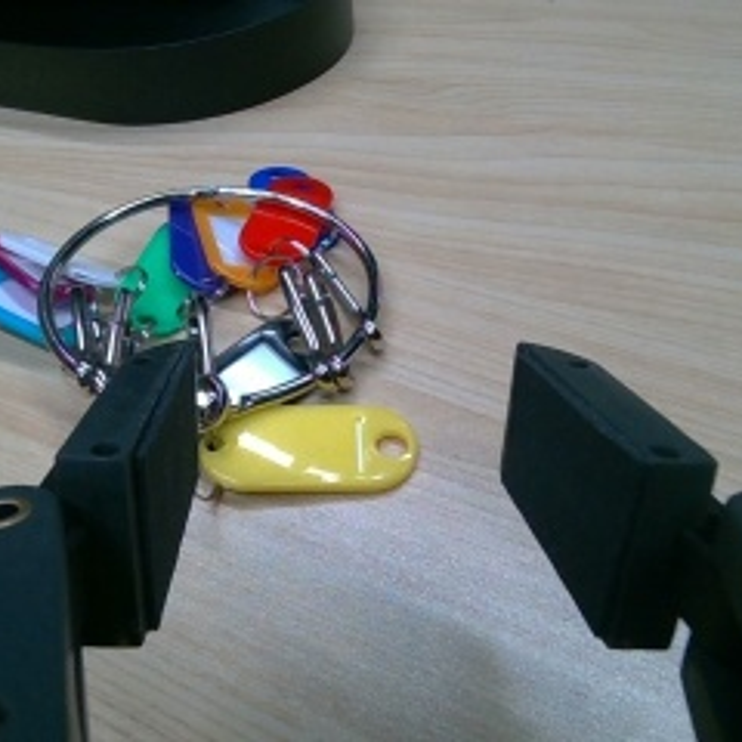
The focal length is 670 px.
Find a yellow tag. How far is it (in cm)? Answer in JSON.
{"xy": [301, 449], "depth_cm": 14.7}
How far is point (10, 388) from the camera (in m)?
0.177
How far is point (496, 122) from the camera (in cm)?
24.2
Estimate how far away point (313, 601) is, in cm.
13.0
